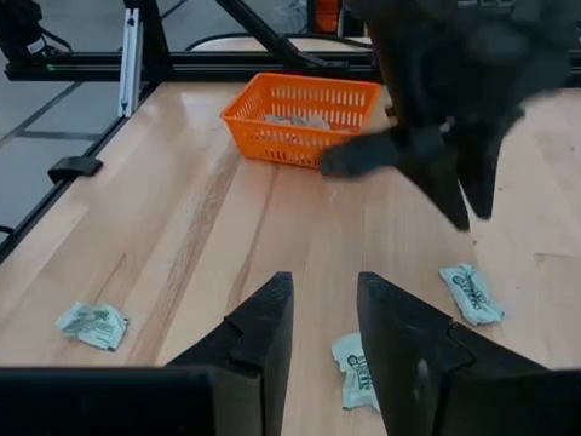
Would pulling the pale green paper packet seen at (93, 325) to the right bring it closer to the centre of the photo?
a: yes
b: no
a

The pale green paper packet seen at (93, 325) would linger in the frame longest under a pan in which direction, left or right?
a: right
b: left
b

